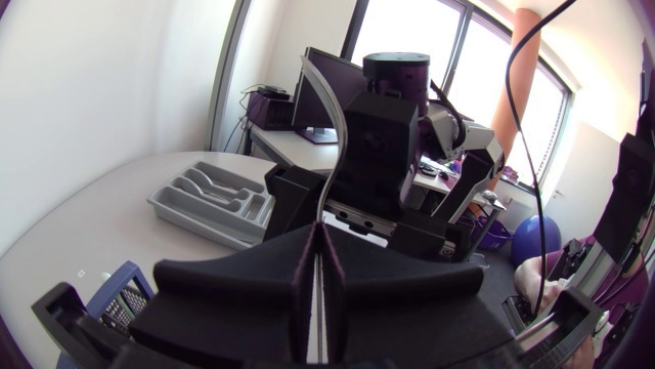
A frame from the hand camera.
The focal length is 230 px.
Query: Depth to pixel (211, 47), please. Round it. Don't use digits.
Result: one hundred one centimetres
Query: Looking at this photo, what's the depth of pixel (181, 139)? Round it. Don't use digits.
Result: one hundred five centimetres
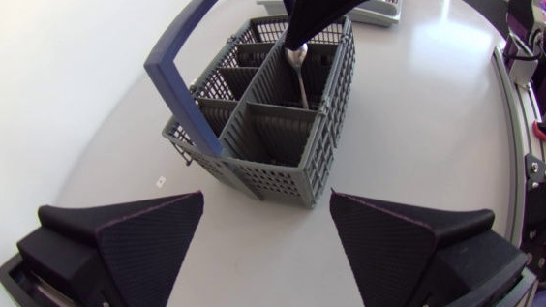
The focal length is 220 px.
Query: Depth to pixel (371, 215), please. Round it. Don't use digits.
Result: eight centimetres
Query: Looking at this photo, what's the depth of pixel (264, 201)? Round it. Don't use digits.
Result: twenty-seven centimetres
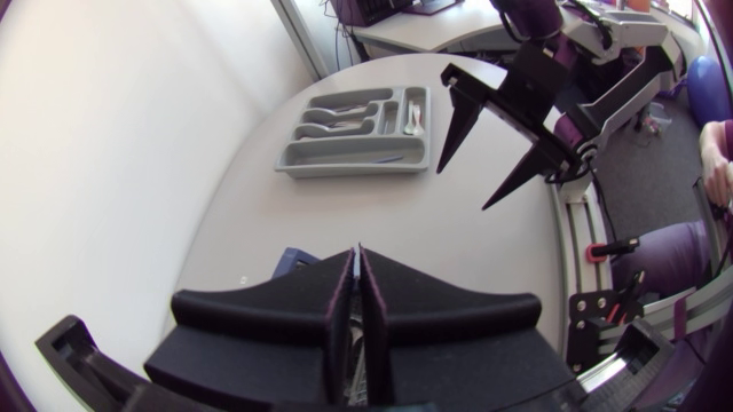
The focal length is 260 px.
Query: Depth to pixel (246, 325), please. Round it. Don't use digits.
Result: four centimetres
Query: Looking at this photo, what's the depth of pixel (292, 86)? Round it. Don't use digits.
Result: one hundred sixteen centimetres
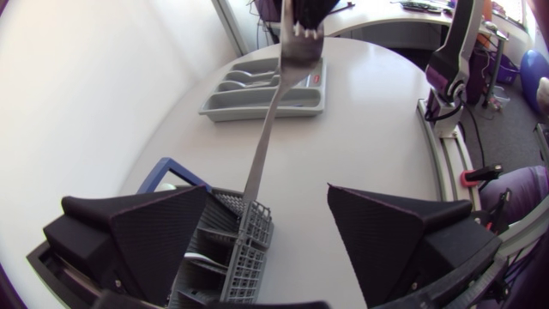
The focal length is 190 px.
Query: Depth to pixel (225, 49), please. Round it. Don't use digits.
Result: one hundred sixteen centimetres
Query: Looking at this photo, what's the depth of pixel (327, 161)? Round it. Don't use digits.
Result: thirty-seven centimetres
